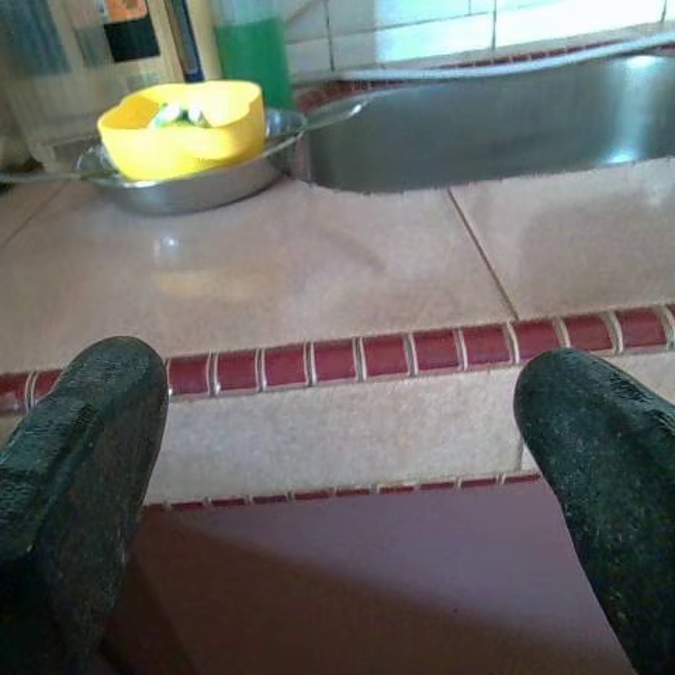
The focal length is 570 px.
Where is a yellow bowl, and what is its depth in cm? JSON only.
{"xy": [148, 153], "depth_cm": 33.4}
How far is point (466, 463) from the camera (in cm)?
24.7
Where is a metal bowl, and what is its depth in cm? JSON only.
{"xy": [204, 190], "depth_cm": 34.8}
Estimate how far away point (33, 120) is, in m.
0.44
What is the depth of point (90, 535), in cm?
6.9
